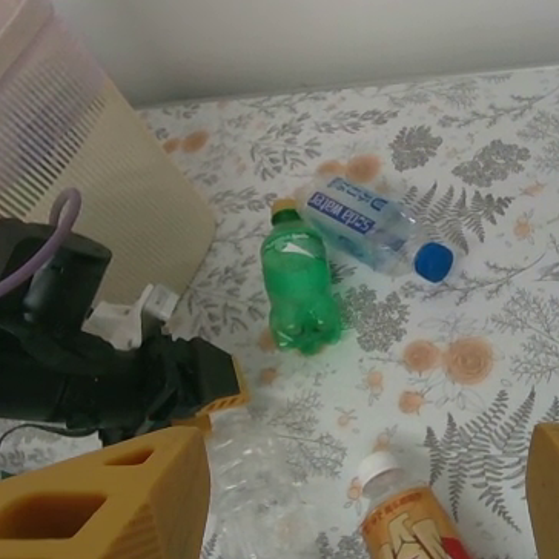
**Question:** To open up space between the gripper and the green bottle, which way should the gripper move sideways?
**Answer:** Right.

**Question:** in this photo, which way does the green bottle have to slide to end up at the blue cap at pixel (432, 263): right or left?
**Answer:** Right.

